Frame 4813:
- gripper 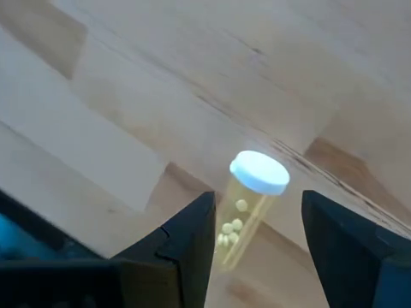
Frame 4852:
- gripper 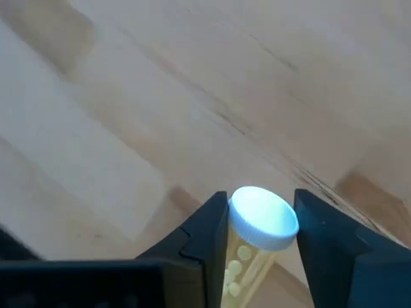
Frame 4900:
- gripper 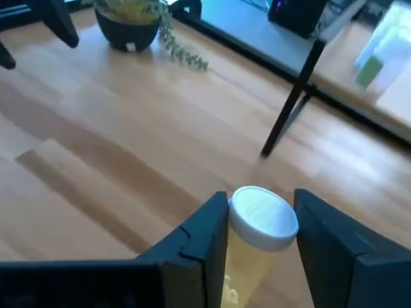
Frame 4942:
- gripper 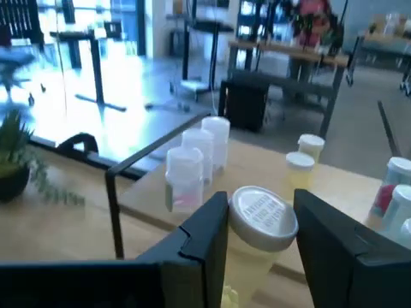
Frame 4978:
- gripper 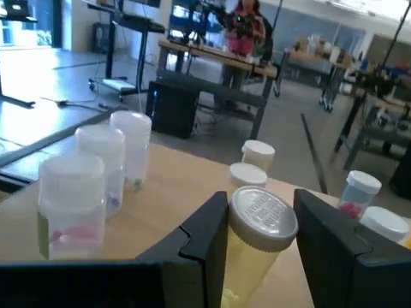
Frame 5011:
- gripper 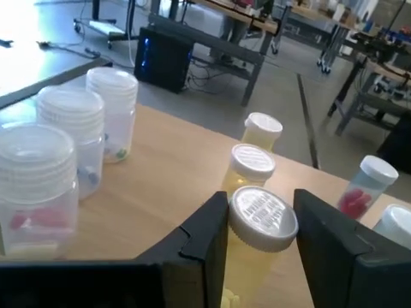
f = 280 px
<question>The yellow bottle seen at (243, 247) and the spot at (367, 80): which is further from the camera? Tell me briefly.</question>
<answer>The spot at (367, 80), by depth.</answer>
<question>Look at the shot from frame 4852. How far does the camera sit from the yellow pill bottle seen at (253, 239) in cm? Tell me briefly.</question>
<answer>Approximately 8.7 centimetres.</answer>
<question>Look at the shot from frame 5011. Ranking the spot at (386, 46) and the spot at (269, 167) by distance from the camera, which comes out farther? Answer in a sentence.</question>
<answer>My answer is the spot at (386, 46).</answer>
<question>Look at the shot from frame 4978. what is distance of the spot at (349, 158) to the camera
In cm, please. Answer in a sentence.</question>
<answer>The camera is 298.1 centimetres from the spot at (349, 158).</answer>
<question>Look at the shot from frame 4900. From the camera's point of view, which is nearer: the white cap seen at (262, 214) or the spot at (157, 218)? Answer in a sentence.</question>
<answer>The white cap seen at (262, 214) is in front.</answer>
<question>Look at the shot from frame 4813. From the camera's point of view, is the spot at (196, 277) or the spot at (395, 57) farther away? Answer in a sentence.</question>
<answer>The more distant is the spot at (395, 57).</answer>
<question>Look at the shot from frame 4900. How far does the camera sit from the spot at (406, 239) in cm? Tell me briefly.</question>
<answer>Looks like 34.3 centimetres.</answer>
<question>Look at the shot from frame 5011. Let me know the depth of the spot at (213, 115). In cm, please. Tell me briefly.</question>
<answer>257.5 centimetres from the camera.</answer>
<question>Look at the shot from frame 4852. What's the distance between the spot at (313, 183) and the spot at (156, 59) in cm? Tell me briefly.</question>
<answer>About 8.7 centimetres apart.</answer>
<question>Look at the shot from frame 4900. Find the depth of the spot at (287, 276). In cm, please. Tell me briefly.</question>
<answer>Estimated at 28.8 centimetres.</answer>
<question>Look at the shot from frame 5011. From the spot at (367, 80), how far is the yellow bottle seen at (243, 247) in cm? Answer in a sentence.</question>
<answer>It's about 334.8 centimetres.</answer>
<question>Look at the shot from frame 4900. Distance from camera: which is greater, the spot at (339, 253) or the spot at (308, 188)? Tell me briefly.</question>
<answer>The spot at (308, 188), by depth.</answer>
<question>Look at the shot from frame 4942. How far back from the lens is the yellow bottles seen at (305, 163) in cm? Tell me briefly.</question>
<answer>Close to 24.1 centimetres.</answer>
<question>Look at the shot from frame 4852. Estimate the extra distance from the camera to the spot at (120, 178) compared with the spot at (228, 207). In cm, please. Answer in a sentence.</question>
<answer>The spot at (120, 178) sits 5.2 centimetres further back.</answer>
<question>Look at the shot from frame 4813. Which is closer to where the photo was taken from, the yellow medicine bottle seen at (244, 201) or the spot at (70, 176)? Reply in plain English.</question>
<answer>The yellow medicine bottle seen at (244, 201), by the look of it.</answer>
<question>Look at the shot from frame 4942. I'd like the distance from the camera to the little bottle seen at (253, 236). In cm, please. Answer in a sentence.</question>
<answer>It's roughly 9.0 centimetres from the lens.</answer>
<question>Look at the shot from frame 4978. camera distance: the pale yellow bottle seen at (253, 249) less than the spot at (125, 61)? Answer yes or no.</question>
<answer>Yes.</answer>
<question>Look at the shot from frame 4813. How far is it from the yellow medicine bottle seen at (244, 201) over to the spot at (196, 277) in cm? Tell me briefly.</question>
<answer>Close to 8.0 centimetres.</answer>
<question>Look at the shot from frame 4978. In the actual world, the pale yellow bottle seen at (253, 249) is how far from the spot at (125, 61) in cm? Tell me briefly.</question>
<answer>Roughly 510.7 centimetres.</answer>
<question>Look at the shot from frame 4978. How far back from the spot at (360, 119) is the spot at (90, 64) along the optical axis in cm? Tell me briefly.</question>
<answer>Something like 149.4 centimetres.</answer>
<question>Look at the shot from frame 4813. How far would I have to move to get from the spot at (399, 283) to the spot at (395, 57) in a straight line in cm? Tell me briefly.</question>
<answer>9.9 centimetres or so.</answer>
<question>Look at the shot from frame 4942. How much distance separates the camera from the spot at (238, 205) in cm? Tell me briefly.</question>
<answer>Depth: 9.7 centimetres.</answer>
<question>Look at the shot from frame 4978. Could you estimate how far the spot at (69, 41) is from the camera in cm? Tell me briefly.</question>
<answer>Around 473.6 centimetres.</answer>
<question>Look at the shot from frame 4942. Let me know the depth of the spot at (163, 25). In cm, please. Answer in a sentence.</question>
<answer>I'd say 499.3 centimetres.</answer>
